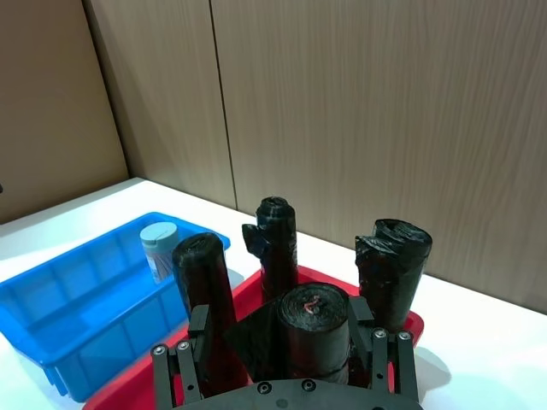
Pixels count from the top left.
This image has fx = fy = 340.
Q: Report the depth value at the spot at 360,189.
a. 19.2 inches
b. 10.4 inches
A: a
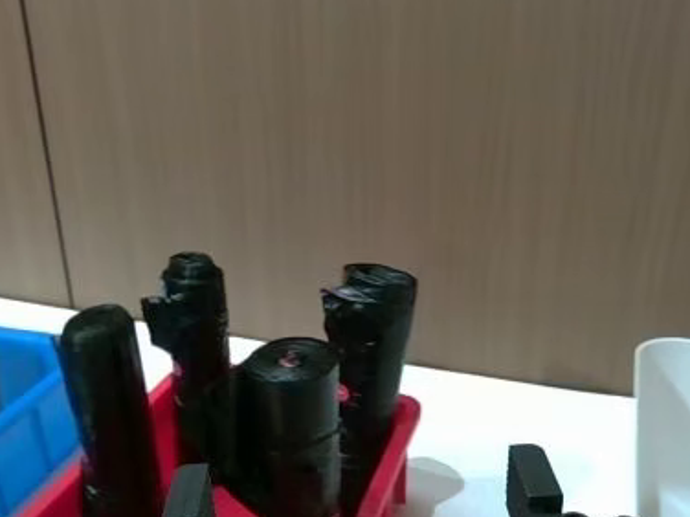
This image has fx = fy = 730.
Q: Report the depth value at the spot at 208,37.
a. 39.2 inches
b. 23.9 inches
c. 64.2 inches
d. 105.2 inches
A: b
